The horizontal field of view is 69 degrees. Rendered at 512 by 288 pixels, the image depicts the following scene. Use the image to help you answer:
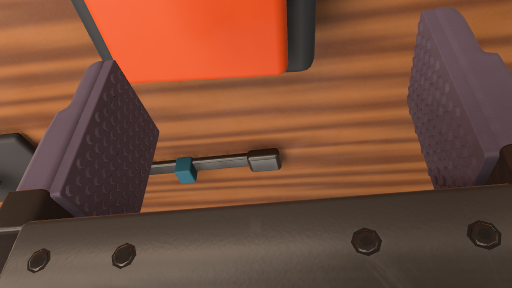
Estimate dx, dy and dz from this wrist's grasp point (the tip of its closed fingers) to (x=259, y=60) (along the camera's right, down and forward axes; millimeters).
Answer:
(-2, -20, 57)

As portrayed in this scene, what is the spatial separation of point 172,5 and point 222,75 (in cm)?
4.5

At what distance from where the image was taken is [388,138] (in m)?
0.33

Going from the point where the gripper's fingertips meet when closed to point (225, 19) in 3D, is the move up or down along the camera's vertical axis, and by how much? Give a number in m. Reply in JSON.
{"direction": "up", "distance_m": 0.034}

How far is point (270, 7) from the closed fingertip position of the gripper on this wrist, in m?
0.05

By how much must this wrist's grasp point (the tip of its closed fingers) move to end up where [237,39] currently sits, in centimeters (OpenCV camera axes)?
(-1.3, -2.8, 4.8)

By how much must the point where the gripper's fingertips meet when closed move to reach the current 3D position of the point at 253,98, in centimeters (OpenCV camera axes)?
(-0.6, -1.4, 16.1)

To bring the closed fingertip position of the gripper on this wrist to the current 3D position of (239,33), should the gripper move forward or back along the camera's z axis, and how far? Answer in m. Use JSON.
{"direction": "forward", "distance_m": 0.045}

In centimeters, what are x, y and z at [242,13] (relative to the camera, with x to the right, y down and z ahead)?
(-0.6, -5.8, 16.6)

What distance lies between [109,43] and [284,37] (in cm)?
8.5

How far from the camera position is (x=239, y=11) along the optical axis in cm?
16.5

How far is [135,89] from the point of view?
285 millimetres

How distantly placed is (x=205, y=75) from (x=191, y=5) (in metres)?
0.04

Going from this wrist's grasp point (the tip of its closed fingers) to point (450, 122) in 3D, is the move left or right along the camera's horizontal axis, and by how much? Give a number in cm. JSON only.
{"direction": "right", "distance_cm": 4.3}

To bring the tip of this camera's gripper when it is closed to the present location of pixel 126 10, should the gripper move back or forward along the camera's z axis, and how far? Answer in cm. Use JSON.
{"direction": "forward", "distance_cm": 3.7}

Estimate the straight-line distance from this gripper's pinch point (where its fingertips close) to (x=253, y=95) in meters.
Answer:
0.16

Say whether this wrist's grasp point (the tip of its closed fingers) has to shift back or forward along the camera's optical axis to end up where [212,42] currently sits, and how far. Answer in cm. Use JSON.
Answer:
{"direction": "forward", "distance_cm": 4.9}

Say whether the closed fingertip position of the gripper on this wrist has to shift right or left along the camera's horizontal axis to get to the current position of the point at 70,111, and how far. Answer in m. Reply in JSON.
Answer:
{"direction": "left", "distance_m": 0.058}

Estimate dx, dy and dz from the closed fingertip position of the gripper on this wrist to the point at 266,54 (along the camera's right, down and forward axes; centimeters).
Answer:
(0.1, -2.2, 5.4)

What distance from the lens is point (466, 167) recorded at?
0.08 metres
